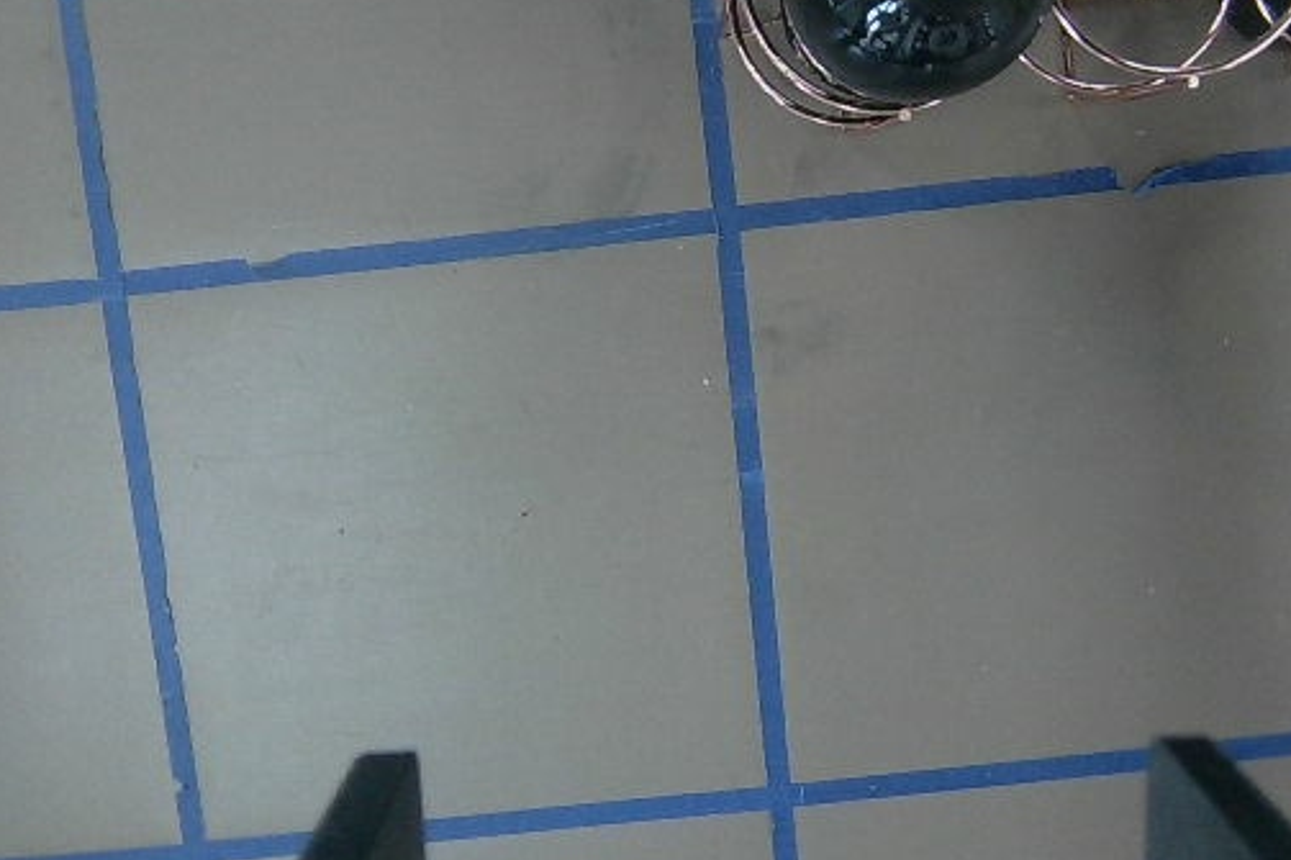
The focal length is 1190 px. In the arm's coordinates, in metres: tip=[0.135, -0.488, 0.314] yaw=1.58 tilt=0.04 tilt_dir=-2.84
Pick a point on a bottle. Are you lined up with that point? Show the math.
Bottle: at (930, 8)
Spot straight below the gripper: (732, 436)
Offset right in the picture ≈ 0.048 m
Offset up in the picture ≈ 0.131 m
Picture right, in the arm's axes = (cos(yaw), sin(yaw)) = (cos(1.58), sin(1.58)) = (-0.009, 1.000)
Picture up, in the arm's axes = (-sin(yaw), cos(yaw)) = (-1.000, -0.009)
Move = offset right * picture right + offset up * picture up = 0.048 * (-0.009, 1.000) + 0.131 * (-1.000, -0.009) = (-0.131, 0.047) m
Goal = tip + move = (0.135, -0.488) + (-0.131, 0.047) = (0.004, -0.441) m
Distance to move = sqrt((-0.131)^2 + 0.047^2) = 0.139 m
Lined up (within 0.02 m)? 0.139 >= 0.02, so no
